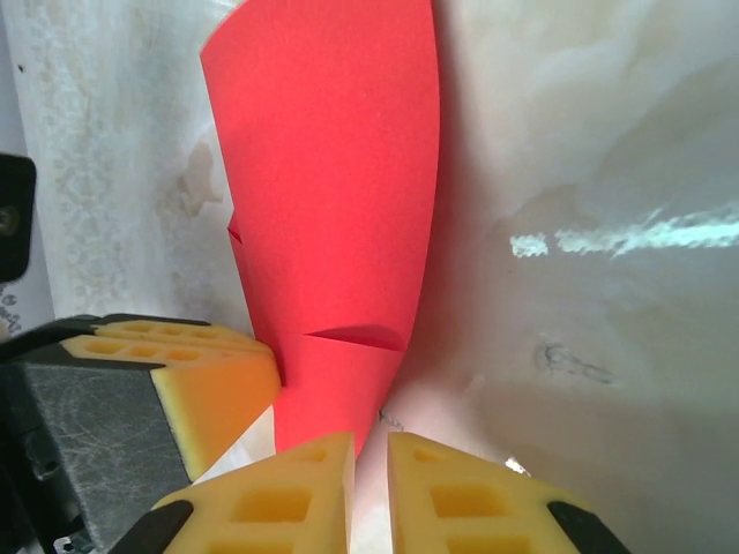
How much deeper does the surface at (120, 147) sit in the image than the surface at (453, 341)? Answer: 15.7 centimeters
Depth-wise, the surface at (19, 501) or the surface at (573, 236): which comes first? Answer: The surface at (573, 236)
How much is the distance from the surface at (120, 147) to the surface at (19, 501)? Answer: 19.9 centimeters
Can you estimate how far the surface at (453, 341) is from the surface at (479, 418)? Answer: 1.7 centimeters
